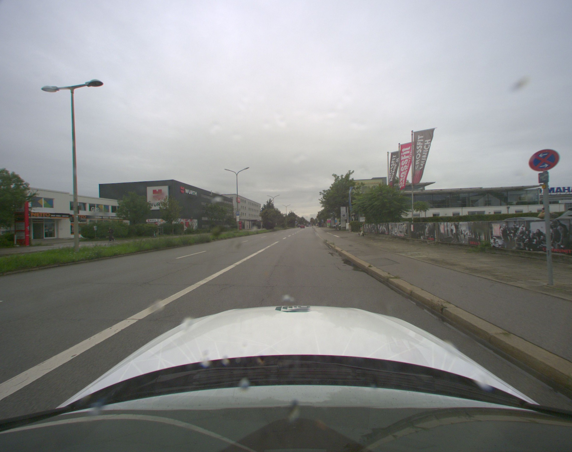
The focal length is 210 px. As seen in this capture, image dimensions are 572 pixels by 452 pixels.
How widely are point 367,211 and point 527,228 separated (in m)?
14.1

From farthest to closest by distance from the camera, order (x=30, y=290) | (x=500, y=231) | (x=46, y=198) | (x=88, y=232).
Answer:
(x=46, y=198) > (x=88, y=232) > (x=500, y=231) > (x=30, y=290)

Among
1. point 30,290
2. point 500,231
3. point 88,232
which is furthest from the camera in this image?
point 88,232

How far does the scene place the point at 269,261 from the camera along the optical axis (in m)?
9.79

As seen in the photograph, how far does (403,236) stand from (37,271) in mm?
18571

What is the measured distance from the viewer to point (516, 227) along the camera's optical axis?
7.08 m

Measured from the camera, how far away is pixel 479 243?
8.57m

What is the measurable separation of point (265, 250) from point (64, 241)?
4373 cm

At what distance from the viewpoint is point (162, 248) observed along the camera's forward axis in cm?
1451

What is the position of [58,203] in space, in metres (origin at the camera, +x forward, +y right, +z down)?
(35.15, -38.00, -3.40)

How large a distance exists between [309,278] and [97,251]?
39.5 ft

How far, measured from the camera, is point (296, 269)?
26.9ft

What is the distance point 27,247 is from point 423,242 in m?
35.1

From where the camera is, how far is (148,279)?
22.1 feet

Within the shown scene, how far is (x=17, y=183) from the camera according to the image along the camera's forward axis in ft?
67.1

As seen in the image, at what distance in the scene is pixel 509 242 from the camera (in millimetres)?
7391

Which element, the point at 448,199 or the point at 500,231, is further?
the point at 448,199

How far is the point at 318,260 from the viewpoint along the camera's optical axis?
33.5ft

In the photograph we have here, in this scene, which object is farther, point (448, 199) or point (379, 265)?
point (448, 199)

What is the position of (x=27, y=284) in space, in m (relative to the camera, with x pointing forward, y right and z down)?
(6.37, -7.81, 1.75)

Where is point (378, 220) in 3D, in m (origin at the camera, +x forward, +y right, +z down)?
(19.16, 7.89, -0.40)

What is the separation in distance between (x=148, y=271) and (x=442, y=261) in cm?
1044

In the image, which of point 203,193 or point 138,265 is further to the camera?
point 203,193
